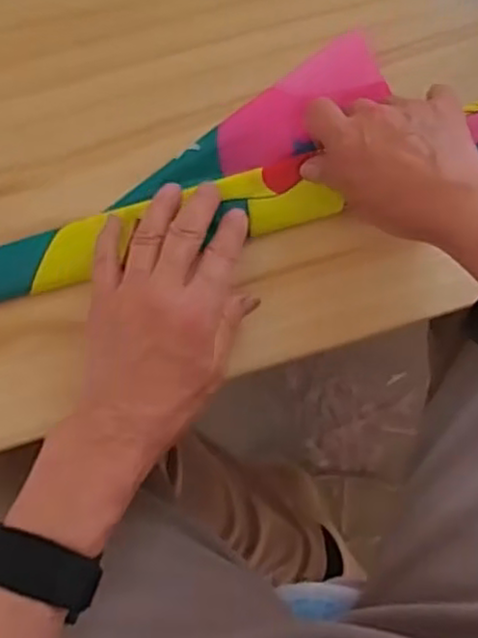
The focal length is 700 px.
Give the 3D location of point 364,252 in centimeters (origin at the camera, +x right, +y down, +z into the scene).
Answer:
(8.5, -4.6, 46.5)

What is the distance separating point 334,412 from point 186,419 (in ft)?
1.915

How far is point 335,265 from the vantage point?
0.468m

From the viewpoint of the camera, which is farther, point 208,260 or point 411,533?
point 411,533

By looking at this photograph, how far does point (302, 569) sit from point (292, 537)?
0.035m

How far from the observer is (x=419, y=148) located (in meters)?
0.386

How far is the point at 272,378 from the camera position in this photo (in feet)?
3.203

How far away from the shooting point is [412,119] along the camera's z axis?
0.409m

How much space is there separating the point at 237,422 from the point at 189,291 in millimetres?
581

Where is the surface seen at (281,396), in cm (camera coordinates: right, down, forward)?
(6.2, 10.3, 97.5)

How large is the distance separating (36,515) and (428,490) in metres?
0.261

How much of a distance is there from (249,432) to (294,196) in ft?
1.818

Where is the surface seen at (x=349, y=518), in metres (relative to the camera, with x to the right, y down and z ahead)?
(0.150, 0.260, 0.957)

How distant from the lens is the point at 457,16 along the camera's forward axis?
1.606ft

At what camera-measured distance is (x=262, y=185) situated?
46.9 cm

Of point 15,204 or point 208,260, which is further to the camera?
point 15,204

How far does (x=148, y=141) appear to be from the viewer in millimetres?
509

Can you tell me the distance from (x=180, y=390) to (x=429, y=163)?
18.8 cm

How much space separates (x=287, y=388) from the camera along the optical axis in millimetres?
976

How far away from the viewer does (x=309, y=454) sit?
965 mm
